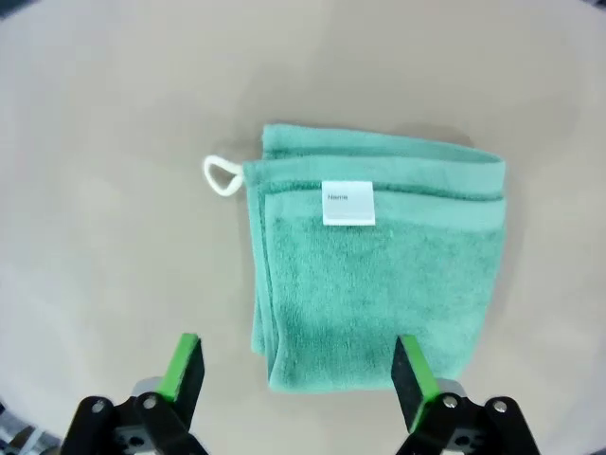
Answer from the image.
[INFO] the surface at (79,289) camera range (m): 0.28
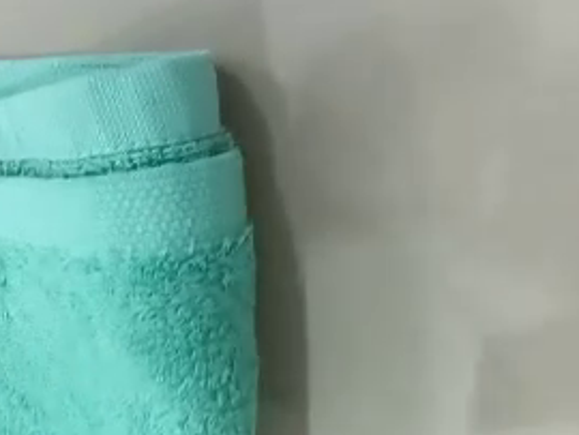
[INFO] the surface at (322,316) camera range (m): 0.20
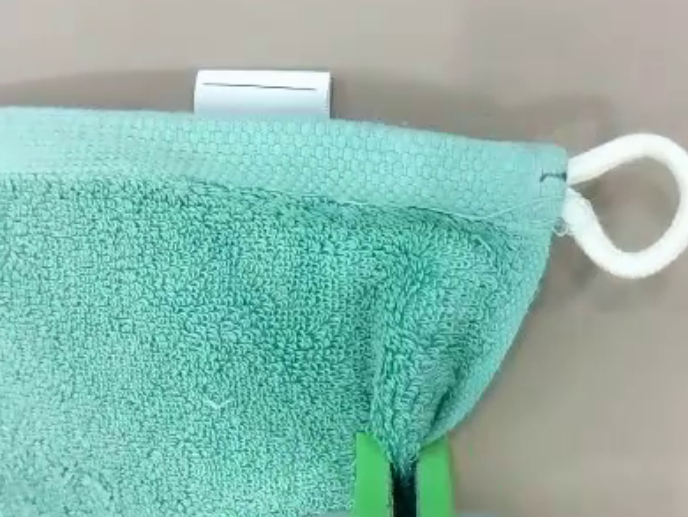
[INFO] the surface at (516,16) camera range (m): 0.13
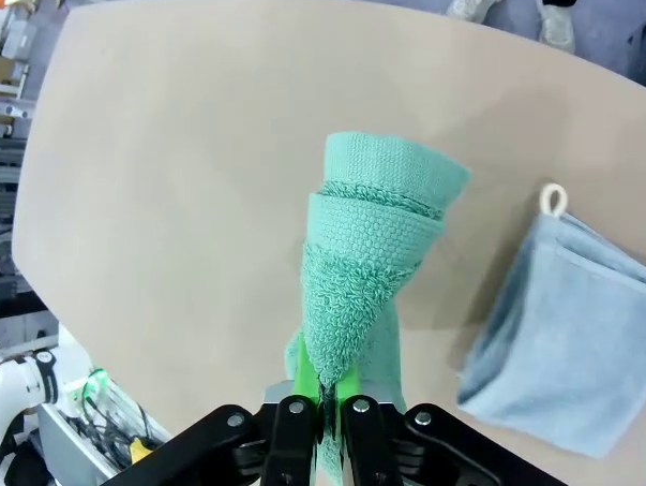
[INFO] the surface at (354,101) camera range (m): 0.36
